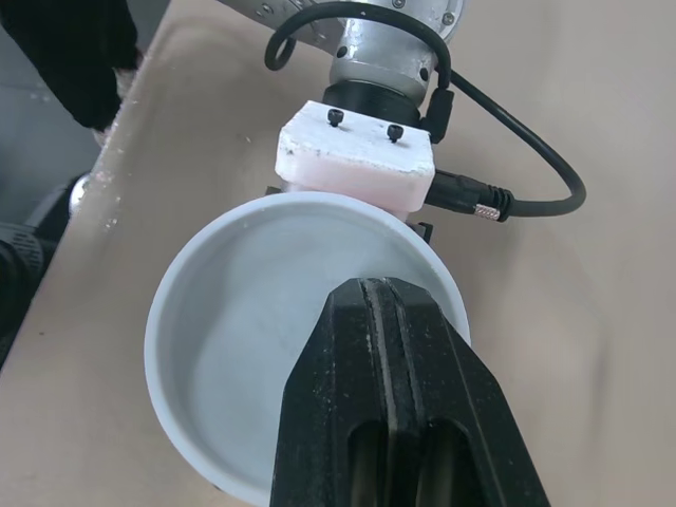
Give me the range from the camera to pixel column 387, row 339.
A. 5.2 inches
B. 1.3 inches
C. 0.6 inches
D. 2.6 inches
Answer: D
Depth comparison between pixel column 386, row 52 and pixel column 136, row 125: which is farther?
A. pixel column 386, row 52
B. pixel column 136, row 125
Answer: B
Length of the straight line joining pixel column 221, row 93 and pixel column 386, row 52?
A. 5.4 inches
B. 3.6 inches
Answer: A
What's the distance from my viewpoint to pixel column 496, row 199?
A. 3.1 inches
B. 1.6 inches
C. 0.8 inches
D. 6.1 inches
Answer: D
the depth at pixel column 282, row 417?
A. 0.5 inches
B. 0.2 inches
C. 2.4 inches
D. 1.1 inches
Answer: C
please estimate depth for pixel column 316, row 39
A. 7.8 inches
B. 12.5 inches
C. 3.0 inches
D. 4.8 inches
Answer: A
